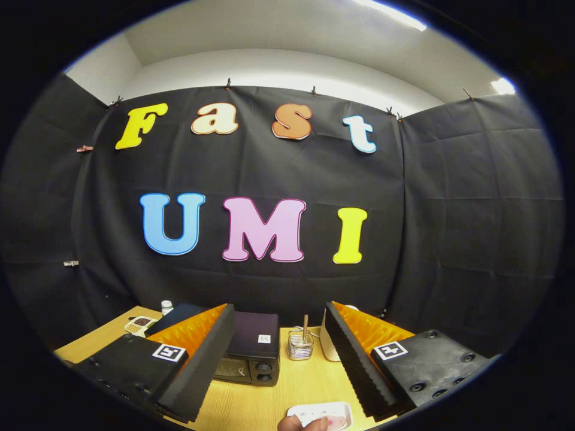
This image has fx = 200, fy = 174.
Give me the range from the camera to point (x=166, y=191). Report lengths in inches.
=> About 31.2 inches
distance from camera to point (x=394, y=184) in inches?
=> About 39.0 inches
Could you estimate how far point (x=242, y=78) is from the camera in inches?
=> About 37.1 inches
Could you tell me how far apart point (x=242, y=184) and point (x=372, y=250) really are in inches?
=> About 28.9 inches
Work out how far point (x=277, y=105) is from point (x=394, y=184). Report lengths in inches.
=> About 32.5 inches
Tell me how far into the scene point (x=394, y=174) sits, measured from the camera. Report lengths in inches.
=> About 39.5 inches
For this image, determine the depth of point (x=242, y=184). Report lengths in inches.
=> About 33.6 inches
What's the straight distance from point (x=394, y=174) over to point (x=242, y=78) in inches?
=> About 46.0 inches
